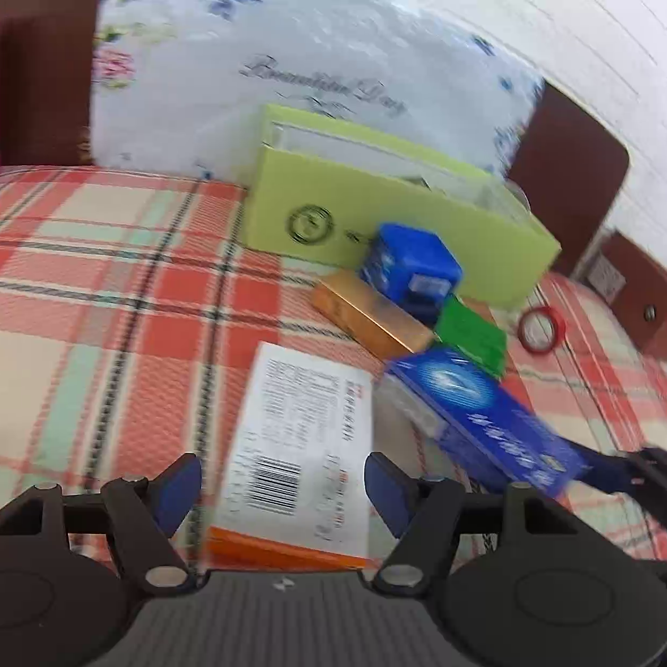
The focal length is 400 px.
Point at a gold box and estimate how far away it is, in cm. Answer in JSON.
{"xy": [369, 313], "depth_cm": 25.3}
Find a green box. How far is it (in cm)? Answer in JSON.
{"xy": [473, 333], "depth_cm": 27.8}
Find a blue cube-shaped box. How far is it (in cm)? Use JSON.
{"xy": [411, 268], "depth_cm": 25.3}
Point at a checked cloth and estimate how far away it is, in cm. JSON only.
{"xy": [46, 333], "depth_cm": 20.9}
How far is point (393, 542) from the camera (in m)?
0.175
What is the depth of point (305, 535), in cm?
15.5
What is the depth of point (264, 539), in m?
0.149
